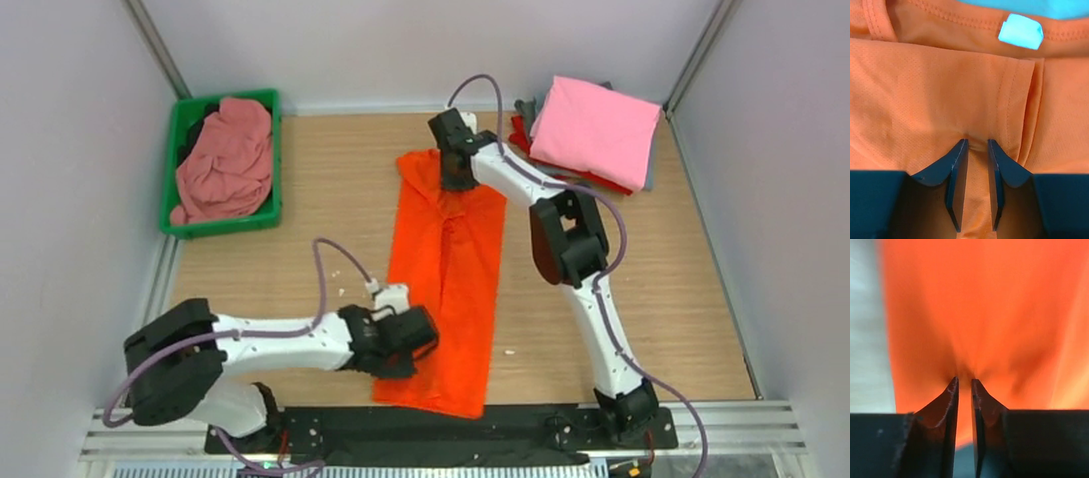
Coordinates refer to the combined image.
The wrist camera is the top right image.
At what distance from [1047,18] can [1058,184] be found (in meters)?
0.124

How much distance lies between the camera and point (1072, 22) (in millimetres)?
122

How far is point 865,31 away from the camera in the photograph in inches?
5.14

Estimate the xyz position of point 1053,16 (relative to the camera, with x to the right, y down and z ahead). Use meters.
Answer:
(0.055, -0.067, 0.123)

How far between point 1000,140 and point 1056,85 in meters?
0.052

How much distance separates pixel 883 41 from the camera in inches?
5.08

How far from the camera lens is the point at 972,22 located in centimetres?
12.6

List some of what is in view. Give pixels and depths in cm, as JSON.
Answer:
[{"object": "white neck label", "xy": [1021, 31], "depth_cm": 12.1}]

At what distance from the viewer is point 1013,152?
131 mm

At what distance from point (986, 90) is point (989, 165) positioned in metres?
0.048

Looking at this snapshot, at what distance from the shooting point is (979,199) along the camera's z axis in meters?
0.149

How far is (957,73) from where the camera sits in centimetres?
12.7

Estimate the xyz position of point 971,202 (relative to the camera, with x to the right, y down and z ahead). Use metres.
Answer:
(0.001, 0.064, 0.150)

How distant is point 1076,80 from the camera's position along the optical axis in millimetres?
124

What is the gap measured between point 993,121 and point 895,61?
73 millimetres
